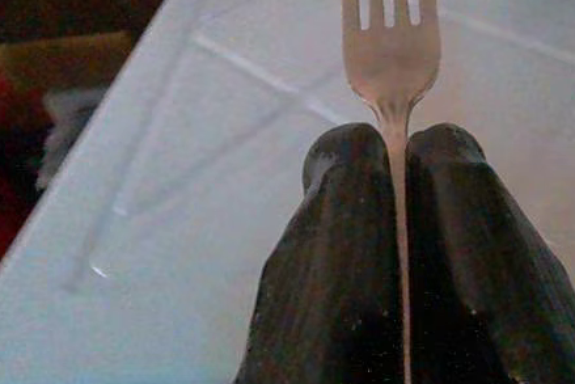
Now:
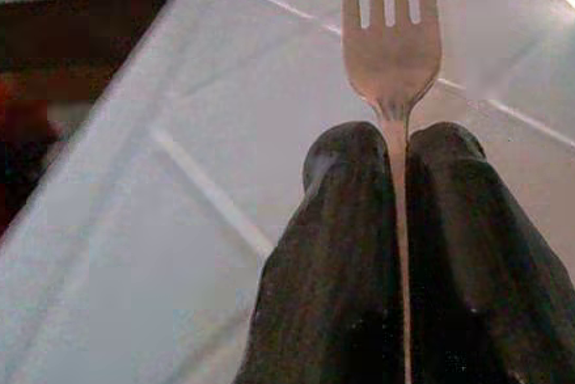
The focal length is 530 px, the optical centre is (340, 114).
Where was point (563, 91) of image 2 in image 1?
[484, 0]
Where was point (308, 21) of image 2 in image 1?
out of view
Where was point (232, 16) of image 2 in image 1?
out of view
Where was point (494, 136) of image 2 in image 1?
hidden
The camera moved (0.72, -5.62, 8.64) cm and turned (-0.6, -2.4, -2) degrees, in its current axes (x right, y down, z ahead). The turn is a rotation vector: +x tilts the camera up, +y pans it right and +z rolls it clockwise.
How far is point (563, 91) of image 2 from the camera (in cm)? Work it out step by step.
Match in image 1: (484, 0)
Lens distortion: small
Corrected for the turn = (484, 0) rotated by (0.6, 2.4, 2) degrees = (513, -2)
Shift in y = -2 − 91 = -93 px
Pixels from centre = -2 − 114 = -116 px
Depth = (focal length × move down − pixels from centre × move ahead) ÷ shift = (530 × (-5.62) − (-116) × 8.64) ÷ (-93) = (-2978.6 − (-1002.24)) ÷ (-93) = -1976.36 ÷ (-93) = 21.3 cm
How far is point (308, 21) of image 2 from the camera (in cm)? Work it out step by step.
Match in image 1: out of view, so can't triangulate
Estimated depth ≈ 28.9 cm
